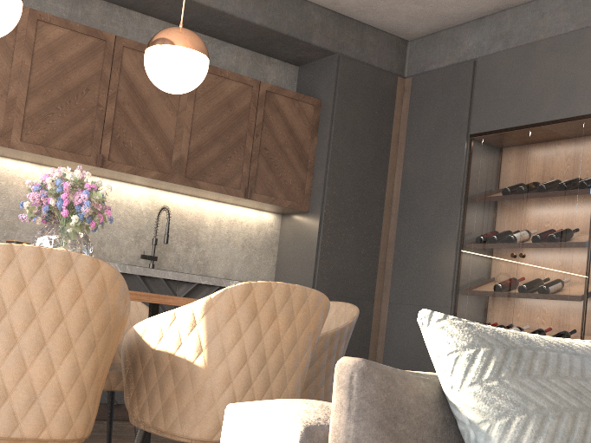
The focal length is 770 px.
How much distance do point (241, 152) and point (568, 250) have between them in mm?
2245

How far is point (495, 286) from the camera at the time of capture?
5.20 metres

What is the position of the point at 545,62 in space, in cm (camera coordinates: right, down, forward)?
(162, -103, 518)

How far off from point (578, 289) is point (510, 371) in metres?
3.76

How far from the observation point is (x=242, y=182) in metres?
5.44

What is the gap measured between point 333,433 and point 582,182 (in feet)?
13.3

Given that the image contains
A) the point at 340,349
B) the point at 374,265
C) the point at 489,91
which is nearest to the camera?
the point at 340,349

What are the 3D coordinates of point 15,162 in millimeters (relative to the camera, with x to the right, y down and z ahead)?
(-1802, -380, 4824)

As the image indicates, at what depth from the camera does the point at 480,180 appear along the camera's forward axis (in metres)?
5.45

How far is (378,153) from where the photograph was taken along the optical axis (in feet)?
19.7

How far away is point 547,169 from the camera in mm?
5036

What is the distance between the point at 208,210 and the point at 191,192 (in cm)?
27

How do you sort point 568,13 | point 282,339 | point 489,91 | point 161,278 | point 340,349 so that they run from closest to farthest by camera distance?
1. point 282,339
2. point 340,349
3. point 161,278
4. point 568,13
5. point 489,91

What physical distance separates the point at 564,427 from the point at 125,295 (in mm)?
1033

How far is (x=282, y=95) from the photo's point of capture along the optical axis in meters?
5.68

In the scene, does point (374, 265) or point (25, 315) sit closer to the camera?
point (25, 315)

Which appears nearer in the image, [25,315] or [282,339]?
[25,315]

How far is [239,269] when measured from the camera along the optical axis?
5813 mm

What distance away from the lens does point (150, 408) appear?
6.71 ft

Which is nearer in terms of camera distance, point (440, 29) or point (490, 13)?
point (490, 13)

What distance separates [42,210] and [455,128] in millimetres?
3788

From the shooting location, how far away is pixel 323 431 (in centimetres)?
124

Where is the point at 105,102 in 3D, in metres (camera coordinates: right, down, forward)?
(-1.21, -0.76, 4.84)
